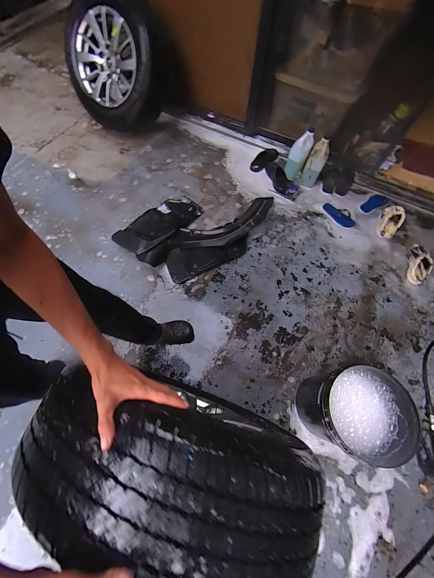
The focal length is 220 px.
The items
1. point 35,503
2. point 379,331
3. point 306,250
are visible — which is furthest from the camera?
point 306,250

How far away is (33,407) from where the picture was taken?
41.40 inches

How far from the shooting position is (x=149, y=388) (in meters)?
0.404

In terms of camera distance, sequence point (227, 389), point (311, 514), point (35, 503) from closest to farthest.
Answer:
point (35, 503) < point (311, 514) < point (227, 389)

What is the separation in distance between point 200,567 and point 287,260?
131.3 centimetres

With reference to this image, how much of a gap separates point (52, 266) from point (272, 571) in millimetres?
579

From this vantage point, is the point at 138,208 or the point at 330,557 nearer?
the point at 330,557

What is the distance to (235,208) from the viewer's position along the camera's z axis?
5.165ft

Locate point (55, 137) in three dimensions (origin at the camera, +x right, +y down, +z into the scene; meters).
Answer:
(-1.336, -1.256, 1.852)

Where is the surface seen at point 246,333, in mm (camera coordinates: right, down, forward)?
(157, 240, 1208)

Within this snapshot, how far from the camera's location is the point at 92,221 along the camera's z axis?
1494 millimetres

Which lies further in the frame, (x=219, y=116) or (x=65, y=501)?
(x=219, y=116)

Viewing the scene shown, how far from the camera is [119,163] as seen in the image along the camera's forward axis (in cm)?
181.8

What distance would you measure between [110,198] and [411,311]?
2022 mm

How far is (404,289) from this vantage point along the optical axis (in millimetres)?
1295

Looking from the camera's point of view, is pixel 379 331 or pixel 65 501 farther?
pixel 379 331

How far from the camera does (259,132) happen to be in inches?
74.02

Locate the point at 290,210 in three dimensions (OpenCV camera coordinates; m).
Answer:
(0.516, -0.548, 1.568)

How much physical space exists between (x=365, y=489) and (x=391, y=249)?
1280 mm

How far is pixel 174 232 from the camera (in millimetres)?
1430

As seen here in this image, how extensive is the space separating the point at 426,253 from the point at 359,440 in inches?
46.11

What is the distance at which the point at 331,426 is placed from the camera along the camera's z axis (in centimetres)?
74.3

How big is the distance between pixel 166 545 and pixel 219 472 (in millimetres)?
106
